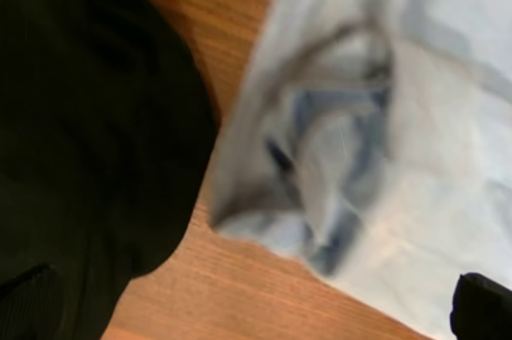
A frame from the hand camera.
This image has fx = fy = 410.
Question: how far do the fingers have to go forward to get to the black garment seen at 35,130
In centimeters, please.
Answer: 11.6 cm or so.

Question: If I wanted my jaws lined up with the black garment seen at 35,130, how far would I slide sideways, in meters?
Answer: About 0.112 m left.

